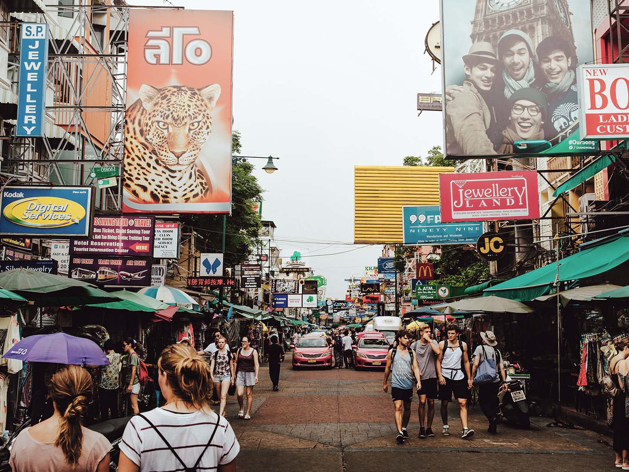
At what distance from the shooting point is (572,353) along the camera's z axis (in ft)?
52.7

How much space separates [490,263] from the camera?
32.7 meters

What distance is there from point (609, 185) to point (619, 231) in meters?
1.44

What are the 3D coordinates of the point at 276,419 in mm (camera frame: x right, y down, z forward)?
(-762, 3673, 12818)

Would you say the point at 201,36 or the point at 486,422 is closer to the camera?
the point at 486,422

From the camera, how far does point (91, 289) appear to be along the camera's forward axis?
11.5 metres

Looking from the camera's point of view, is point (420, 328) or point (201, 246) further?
point (201, 246)

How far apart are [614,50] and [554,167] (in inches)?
253

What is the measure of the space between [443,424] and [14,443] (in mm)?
8738

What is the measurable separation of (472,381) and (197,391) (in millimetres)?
9361

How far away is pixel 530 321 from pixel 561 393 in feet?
17.0

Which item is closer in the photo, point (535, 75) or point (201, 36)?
point (535, 75)

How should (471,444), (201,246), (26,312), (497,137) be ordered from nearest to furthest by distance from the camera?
(471,444)
(497,137)
(26,312)
(201,246)

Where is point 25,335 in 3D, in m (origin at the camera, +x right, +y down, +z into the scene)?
(-5.67, 1.96, 12.74)

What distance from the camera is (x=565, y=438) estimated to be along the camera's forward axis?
34.9 feet

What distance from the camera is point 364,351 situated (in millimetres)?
28467

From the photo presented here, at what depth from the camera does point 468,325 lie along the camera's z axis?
2836 centimetres

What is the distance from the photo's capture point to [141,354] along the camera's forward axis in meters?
16.5

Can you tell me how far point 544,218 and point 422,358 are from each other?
571 cm

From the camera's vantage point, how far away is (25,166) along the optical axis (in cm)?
1777

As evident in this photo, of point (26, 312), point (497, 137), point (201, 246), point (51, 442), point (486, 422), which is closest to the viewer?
point (51, 442)

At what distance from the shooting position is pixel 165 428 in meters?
3.24

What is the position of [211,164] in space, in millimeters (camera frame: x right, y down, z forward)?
(-2962, -2048, 18527)
